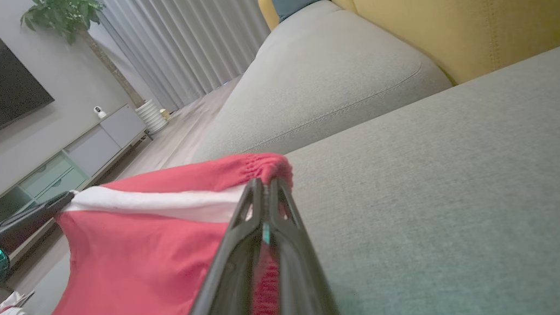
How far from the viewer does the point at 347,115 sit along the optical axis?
0.47m

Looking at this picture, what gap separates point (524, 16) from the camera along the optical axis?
0.33 metres

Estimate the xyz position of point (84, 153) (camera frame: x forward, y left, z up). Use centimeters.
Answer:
(219.7, 169.3, 3.7)

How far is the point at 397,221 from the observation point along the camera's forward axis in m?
0.17

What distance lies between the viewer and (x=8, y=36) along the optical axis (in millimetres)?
2225

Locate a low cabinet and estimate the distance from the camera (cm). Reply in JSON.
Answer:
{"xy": [78, 159], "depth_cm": 212.3}

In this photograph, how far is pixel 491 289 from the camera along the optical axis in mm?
118

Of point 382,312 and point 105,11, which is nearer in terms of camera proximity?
point 382,312

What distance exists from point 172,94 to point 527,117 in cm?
413.2

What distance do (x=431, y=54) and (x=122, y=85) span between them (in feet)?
11.47

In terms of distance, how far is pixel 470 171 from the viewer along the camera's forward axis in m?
0.17

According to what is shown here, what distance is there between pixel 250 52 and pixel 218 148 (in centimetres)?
321.4

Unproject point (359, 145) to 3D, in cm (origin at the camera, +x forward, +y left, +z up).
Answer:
(27.2, -7.8, 1.2)

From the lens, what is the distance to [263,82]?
748 mm

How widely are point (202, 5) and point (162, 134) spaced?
166.6cm

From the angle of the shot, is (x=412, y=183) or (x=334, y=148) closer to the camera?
(x=412, y=183)

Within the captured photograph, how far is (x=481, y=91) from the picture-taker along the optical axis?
25.5cm

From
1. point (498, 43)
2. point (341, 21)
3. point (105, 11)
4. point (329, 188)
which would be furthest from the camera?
point (105, 11)
